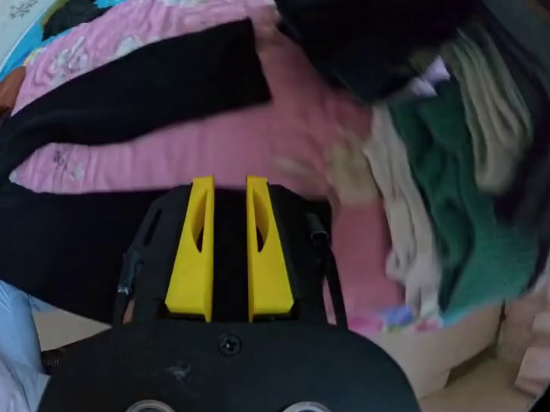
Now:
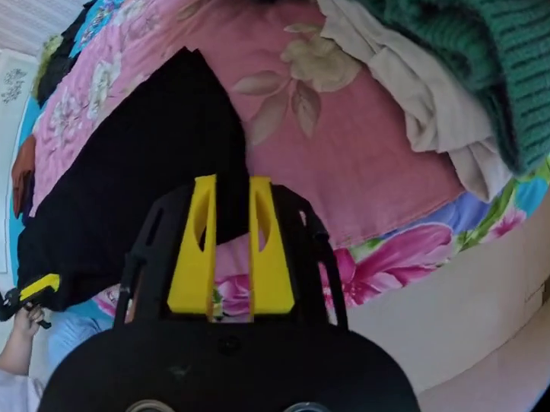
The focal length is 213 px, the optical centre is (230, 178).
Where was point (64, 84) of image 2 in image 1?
[80, 32]
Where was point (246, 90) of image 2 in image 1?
[285, 169]
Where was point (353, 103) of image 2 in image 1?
[361, 221]
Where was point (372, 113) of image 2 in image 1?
[370, 234]
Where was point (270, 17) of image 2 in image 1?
[329, 107]
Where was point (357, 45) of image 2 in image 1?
[384, 178]
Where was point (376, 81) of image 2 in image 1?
[383, 211]
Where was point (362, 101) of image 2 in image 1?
[367, 222]
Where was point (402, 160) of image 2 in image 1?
[374, 274]
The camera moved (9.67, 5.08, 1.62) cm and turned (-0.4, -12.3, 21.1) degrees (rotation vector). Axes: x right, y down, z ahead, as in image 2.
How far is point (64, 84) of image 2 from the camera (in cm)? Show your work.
In image 1: (80, 32)
Lens distortion: too large to triangulate
Depth by eye ~ 66.7 cm
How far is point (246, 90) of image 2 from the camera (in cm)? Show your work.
In image 1: (285, 169)
Lens distortion: small
Corrected for the turn = (285, 169) rotated by (0.4, 12.3, -21.1) degrees = (328, 137)
Disparity in x = 328 - 246 = 82 px
Pixels from centre = 328 - 230 = 98 px
Depth = (focal length * move right - pixels from centre * move ahead) / disparity = (213 * 9.67 - 98 * 1.62) / 82 = (2059.71 - 158.76) / 82 = 1900.95 / 82 = 23.2 cm
